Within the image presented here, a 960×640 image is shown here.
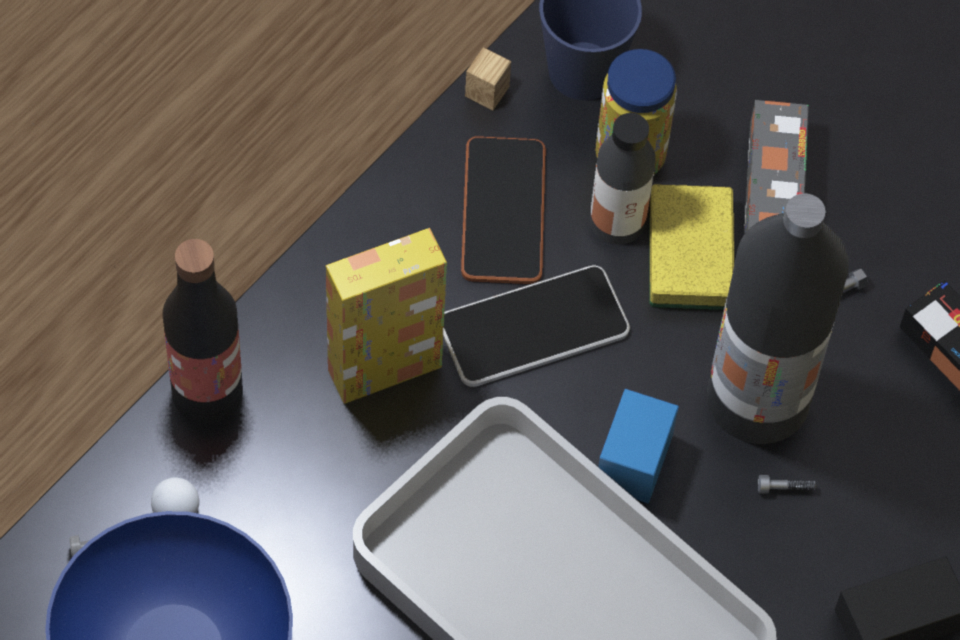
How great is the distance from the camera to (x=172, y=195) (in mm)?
3580

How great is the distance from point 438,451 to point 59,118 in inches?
50.38

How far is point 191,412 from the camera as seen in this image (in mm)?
2523

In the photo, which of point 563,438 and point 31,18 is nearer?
point 563,438

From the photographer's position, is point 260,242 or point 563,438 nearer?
point 563,438

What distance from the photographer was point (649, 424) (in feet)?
8.166

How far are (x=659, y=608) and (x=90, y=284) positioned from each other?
124.2 cm

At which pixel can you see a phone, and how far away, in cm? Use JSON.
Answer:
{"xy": [503, 210], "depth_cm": 263.7}

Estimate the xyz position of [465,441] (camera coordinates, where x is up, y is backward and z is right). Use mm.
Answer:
(-101, -2523, -12)

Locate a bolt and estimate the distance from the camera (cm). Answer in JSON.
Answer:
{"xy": [782, 484], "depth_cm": 251.5}

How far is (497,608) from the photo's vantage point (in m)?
2.462

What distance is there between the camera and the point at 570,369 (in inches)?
101.30

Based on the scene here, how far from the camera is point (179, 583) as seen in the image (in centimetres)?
245.7

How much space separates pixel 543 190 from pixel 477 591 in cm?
38.5

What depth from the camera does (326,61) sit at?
3.678 metres

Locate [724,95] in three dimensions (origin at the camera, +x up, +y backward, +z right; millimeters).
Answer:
(201, -2712, 219)

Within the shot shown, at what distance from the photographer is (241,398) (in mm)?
2546

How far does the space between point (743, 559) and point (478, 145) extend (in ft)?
1.474

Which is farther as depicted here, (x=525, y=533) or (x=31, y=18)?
(x=31, y=18)
